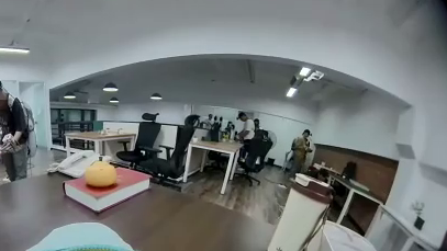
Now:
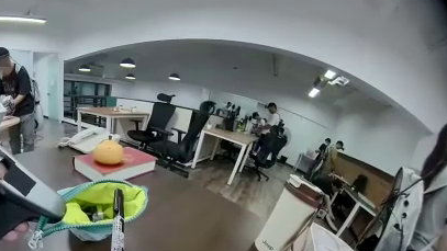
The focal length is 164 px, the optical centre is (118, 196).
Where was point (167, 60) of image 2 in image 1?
[148, 81]
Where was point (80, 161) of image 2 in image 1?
[71, 186]
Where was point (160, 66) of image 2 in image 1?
[142, 87]
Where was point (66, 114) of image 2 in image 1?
[54, 141]
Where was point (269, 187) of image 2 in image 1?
[262, 191]
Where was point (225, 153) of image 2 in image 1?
[214, 164]
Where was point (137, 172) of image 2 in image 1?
[133, 192]
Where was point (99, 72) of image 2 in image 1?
[84, 99]
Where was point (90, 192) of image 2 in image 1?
moved
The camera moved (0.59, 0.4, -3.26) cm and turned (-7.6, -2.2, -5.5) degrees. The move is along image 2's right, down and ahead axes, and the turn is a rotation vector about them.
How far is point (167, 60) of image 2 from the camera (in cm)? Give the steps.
In image 1: (148, 81)
Lens distortion: too large to triangulate
Depth by eye: about 424.5 cm
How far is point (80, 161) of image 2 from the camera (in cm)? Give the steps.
In image 1: (71, 186)
Lens distortion: small
Without the rotation = (71, 186) rotated by (7.6, 2.2, 5.5) degrees = (79, 160)
Shift in x = 79 - 80 = -1 px, too small to triangulate
Depth by eye: about 54.0 cm
